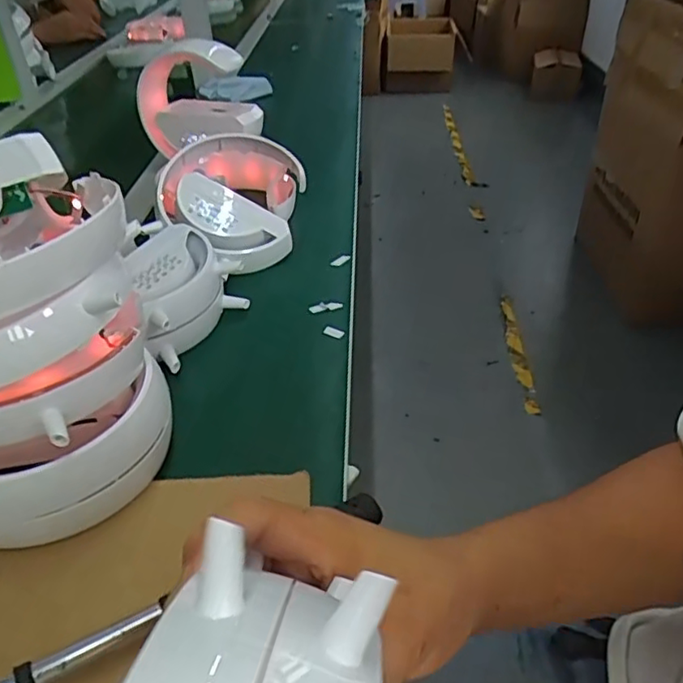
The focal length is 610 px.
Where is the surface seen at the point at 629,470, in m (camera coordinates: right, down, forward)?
(0.174, 0.078, 0.368)

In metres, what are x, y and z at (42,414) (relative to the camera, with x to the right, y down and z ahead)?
(-0.166, 0.040, 0.338)

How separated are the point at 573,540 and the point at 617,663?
137mm

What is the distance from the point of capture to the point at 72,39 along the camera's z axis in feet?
5.352

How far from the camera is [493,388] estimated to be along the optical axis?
1.472 m

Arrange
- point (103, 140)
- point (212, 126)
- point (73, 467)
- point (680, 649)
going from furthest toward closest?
point (103, 140), point (212, 126), point (680, 649), point (73, 467)

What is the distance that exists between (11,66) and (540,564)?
1.263m

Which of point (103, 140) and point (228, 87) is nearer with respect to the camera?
point (228, 87)

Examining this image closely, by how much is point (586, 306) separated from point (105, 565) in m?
1.452

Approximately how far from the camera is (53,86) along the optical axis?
4.204ft

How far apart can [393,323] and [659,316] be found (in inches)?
29.64

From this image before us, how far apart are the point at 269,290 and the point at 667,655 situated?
0.412 metres

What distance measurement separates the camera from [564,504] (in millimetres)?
335

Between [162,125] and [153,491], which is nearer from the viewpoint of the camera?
[153,491]

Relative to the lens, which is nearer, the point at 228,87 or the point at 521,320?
the point at 228,87

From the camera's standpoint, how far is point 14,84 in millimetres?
1143

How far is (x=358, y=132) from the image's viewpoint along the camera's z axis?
95.4 centimetres

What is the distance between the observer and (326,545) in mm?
239

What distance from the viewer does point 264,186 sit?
0.745 metres

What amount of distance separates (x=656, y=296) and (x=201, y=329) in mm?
1373

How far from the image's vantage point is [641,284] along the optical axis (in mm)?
1533

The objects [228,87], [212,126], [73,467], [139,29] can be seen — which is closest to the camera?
[73,467]

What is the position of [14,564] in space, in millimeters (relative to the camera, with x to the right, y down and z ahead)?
(-188, 128, 350)
